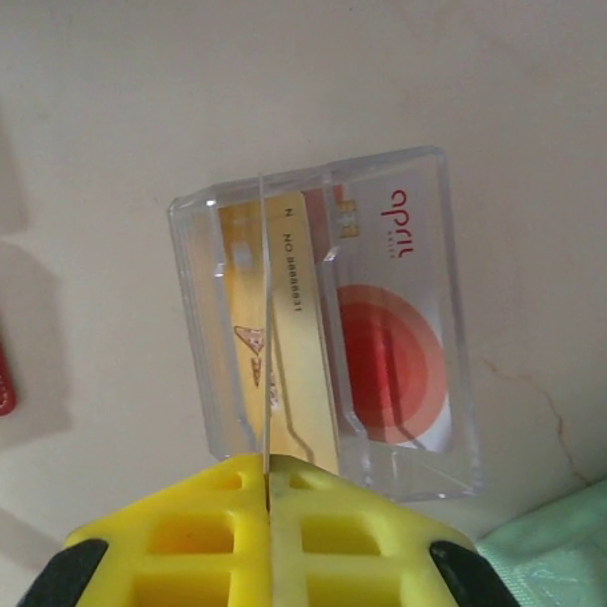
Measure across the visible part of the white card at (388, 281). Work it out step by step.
True size: about 8.3 cm
Edge pixels: (379, 176), (402, 445)
Apparent size = sqrt((402 - 379)^2 + (445 - 176)^2) = 270 px
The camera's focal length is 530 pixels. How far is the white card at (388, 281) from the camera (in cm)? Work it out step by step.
Distance from the camera = focal length * true size / apparent size = 530 * 8.3 / 270 = 16.3 cm
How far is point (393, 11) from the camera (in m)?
0.20
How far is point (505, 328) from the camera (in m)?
0.21
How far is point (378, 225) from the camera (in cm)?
15.5
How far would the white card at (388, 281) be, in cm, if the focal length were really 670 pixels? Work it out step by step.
Distance from the camera = focal length * true size / apparent size = 670 * 8.3 / 270 = 20.6 cm
